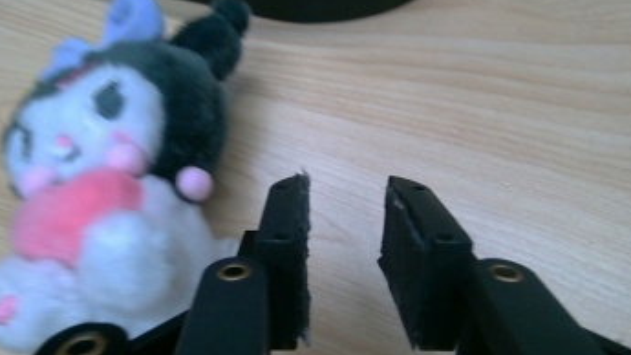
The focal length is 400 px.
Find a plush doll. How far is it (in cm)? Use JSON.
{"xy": [101, 187], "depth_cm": 9.8}
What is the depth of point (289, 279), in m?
0.075
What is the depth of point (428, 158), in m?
0.152
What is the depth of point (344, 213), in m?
0.144
